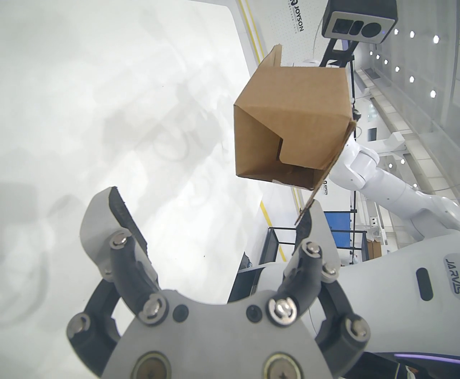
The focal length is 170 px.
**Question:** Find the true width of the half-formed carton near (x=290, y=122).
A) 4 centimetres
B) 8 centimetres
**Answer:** B

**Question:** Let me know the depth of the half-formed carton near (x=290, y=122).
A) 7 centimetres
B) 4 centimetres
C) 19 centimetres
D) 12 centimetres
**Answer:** D

